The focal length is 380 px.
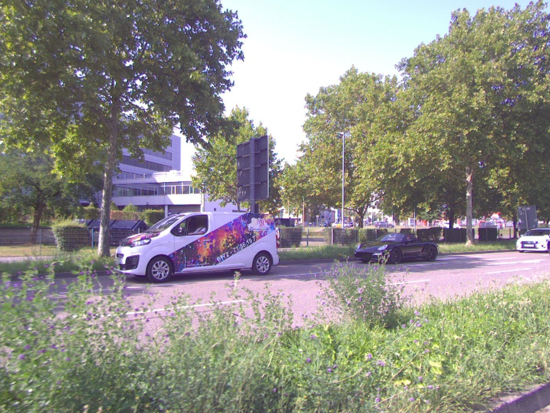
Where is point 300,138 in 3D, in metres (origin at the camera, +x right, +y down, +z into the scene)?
(2.25, -6.01, 35.64)

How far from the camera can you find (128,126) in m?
14.6

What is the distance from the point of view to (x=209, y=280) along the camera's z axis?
9928mm

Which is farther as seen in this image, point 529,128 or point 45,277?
point 529,128

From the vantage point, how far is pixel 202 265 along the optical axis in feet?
34.5

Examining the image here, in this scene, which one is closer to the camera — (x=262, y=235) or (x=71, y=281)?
(x=71, y=281)

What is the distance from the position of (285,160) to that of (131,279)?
26864 millimetres

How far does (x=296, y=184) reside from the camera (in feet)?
113

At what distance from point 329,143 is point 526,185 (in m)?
17.1

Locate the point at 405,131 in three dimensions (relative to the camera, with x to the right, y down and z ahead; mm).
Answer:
(8151, -4539, 24975)

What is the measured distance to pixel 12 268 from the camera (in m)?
10.1

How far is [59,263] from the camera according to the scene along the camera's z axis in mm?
10886

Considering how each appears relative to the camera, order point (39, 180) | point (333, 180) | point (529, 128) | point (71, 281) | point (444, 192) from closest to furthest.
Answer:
1. point (71, 281)
2. point (39, 180)
3. point (529, 128)
4. point (333, 180)
5. point (444, 192)

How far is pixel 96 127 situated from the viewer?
14346 mm

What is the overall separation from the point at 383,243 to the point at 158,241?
981 cm

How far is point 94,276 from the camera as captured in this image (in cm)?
1032

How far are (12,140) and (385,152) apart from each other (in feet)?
72.3

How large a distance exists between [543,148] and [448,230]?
14.5 metres

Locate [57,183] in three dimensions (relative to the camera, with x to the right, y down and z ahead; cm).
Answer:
(-1362, -140, 2282)

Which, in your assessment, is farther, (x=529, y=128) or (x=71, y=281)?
(x=529, y=128)

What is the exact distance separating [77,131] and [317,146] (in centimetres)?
2207

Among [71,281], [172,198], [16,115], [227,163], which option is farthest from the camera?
[172,198]

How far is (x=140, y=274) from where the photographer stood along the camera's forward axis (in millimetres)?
10884
